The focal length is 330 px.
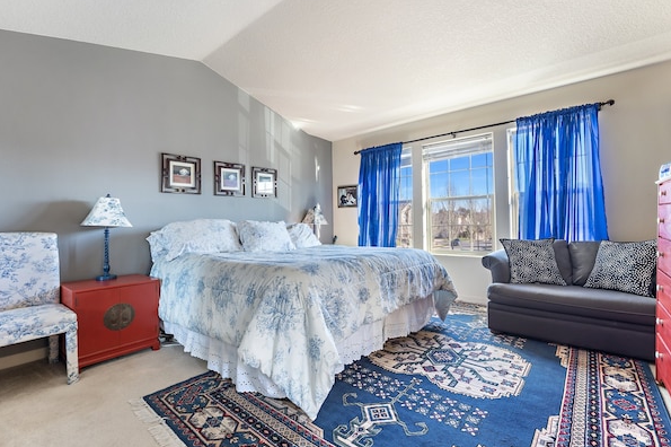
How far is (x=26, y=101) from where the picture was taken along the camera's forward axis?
2600 millimetres

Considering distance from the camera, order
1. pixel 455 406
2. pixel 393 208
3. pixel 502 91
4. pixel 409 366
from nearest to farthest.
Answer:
1. pixel 455 406
2. pixel 409 366
3. pixel 502 91
4. pixel 393 208

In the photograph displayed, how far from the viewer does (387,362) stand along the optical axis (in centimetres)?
245

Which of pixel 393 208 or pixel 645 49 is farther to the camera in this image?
pixel 393 208

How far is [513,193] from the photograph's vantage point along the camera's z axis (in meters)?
3.86

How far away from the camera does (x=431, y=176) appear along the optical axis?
4.58 meters

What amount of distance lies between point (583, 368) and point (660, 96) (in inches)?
103

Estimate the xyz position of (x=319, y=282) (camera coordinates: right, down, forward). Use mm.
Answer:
(-96, 360, 1994)

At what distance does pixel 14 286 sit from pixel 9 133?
1174mm

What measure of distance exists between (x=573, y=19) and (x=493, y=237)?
2328mm

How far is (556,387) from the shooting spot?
79.8 inches

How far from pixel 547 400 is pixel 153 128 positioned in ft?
12.9

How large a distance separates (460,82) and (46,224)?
410cm

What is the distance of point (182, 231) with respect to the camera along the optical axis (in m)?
3.10

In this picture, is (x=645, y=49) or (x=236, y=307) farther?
(x=645, y=49)

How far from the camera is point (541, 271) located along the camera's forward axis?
3.06 meters

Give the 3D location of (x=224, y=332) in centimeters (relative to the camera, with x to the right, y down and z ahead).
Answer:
(-73, 72, 218)

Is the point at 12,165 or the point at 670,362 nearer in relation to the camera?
the point at 670,362

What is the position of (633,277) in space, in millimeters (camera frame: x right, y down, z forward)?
(2403, 430, 2608)

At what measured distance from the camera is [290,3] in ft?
8.53

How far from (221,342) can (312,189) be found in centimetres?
327

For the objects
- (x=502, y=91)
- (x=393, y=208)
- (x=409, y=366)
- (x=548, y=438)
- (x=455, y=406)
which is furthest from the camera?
(x=393, y=208)

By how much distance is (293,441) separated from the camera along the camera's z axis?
1.57 metres
